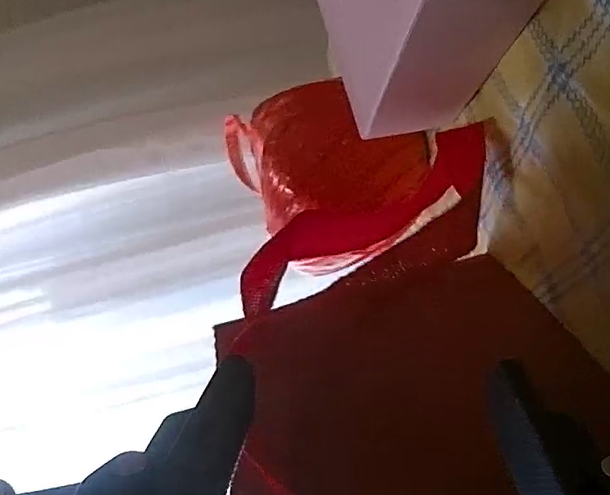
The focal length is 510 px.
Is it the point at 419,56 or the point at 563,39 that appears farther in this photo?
the point at 419,56

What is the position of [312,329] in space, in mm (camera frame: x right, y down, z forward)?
(2, 28, 170)

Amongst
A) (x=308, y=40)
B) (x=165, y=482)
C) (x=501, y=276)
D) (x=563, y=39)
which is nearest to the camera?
(x=165, y=482)

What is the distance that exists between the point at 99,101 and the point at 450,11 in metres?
0.387

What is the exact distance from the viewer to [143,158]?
40.4 centimetres

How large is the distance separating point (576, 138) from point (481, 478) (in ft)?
0.325

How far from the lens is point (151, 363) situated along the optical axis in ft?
1.554

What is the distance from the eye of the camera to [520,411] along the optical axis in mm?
92

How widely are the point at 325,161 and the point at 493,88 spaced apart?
8.7 cm

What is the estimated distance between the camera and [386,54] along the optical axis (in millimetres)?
155

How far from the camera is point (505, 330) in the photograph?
159 mm

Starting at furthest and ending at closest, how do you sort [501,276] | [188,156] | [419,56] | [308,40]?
[308,40] > [188,156] > [501,276] > [419,56]

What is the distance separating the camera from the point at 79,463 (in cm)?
44.4

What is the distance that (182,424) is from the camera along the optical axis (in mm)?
92

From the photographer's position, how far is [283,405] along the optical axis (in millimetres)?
144

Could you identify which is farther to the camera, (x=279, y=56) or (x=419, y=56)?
(x=279, y=56)

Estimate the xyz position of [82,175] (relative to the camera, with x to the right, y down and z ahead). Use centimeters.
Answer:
(-19.0, -5.9, 39.7)

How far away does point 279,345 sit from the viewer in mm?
165

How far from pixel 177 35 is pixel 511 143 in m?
0.387

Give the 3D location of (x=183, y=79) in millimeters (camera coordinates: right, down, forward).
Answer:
(-115, -153, 439)

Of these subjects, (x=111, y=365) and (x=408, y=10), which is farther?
(x=111, y=365)

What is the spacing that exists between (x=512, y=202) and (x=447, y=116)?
1.85 inches

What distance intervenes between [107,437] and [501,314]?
1.411 ft
